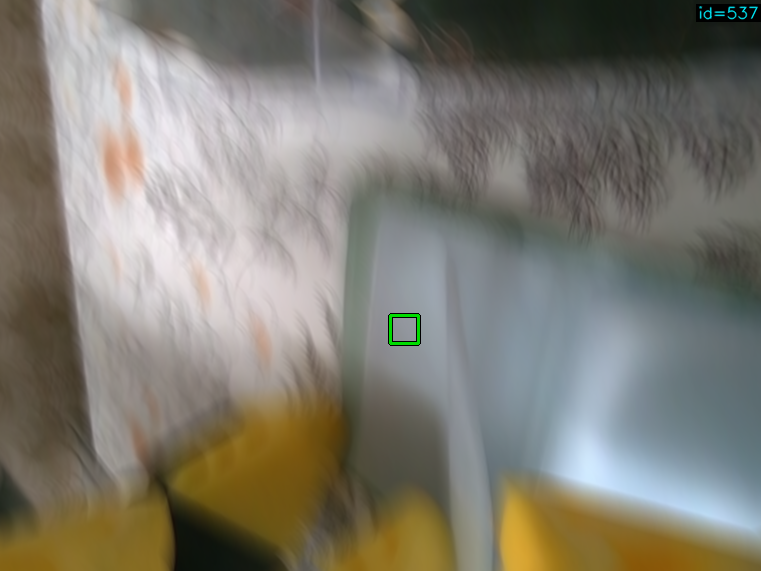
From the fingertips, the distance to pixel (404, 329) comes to 0.086m.
